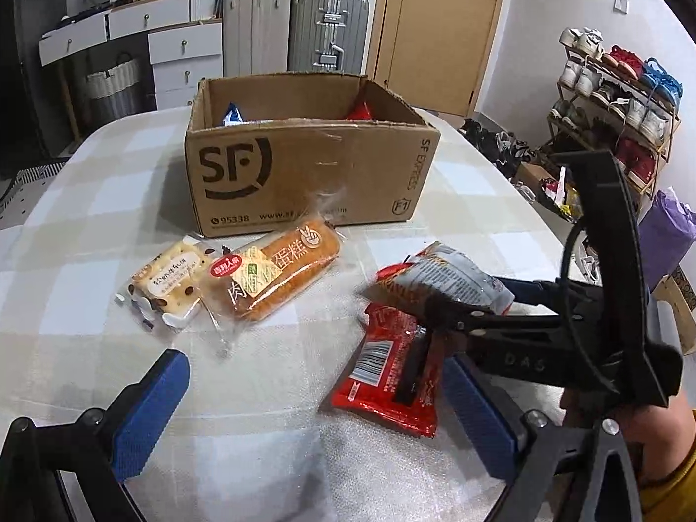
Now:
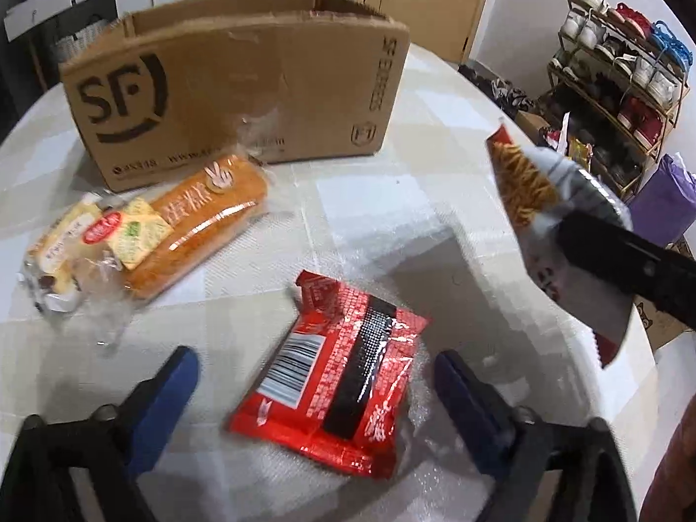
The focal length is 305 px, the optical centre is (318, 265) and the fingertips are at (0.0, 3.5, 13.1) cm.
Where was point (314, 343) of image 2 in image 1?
[386, 345]
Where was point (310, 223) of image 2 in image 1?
[367, 273]
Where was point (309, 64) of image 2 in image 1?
[372, 158]
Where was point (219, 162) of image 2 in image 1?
[308, 225]
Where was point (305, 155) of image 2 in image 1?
[359, 220]
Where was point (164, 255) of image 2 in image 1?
[276, 289]
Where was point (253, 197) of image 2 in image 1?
[333, 253]
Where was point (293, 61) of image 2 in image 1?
[361, 154]
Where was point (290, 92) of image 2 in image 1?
[356, 175]
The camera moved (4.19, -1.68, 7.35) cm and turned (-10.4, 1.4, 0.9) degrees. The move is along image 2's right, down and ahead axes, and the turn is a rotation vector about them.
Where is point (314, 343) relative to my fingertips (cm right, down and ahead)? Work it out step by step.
Match in image 1: (386, 345)
Lens distortion: small
Corrected for the turn = (386, 345) rotated by (10.4, -1.4, -0.9) degrees = (377, 287)
Disparity in x = 377 - 314 = 63 px
Pixels from centre = 377 - 318 = 59 px
Depth = (focal length * move right - pixels from centre * move ahead) / disparity = (305 * 4.19 - 59 * 7.35) / 63 = (1277.95 - 433.65) / 63 = 844.3 / 63 = 13.4 cm
Right of the camera = (x - centre x) * depth / focal length = (314 - 318) * 13.4 / 305 = -0.2 cm
Down from the camera = (y - centre y) * depth / focal length = (343 - 265) * 13.4 / 305 = 3.4 cm
From the fingertips = (right, down, depth) - fingertips = (-0.2, 3.4, 13.4) - (0.0, 3.5, 13.1) = (-0.2, -0.1, 0.3) cm
If I closed now, would that point be between the fingertips? yes
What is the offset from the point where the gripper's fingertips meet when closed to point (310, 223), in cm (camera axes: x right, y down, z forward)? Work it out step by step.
Match in image 1: (367, 273)
Lens distortion: small
Corrected for the turn = (367, 273) rotated by (10.4, -1.4, -0.9) degrees = (360, 217)
Disparity in x = 360 - 310 = 50 px
Pixels from centre = 360 - 318 = 42 px
Depth = (focal length * move right - pixels from centre * move ahead) / disparity = (305 * 4.19 - 42 * 7.35) / 50 = (1277.95 - 308.7) / 50 = 969.25 / 50 = 19.4 cm
Right of the camera = (x - centre x) * depth / focal length = (310 - 318) * 19.4 / 305 = -0.5 cm
Down from the camera = (y - centre y) * depth / focal length = (223 - 265) * 19.4 / 305 = -2.7 cm
From the fingertips = (right, down, depth) - fingertips = (-0.5, -2.7, 19.4) - (0.0, 3.5, 13.1) = (-0.5, -6.2, 6.3) cm
If I closed now, would that point be between the fingertips? no
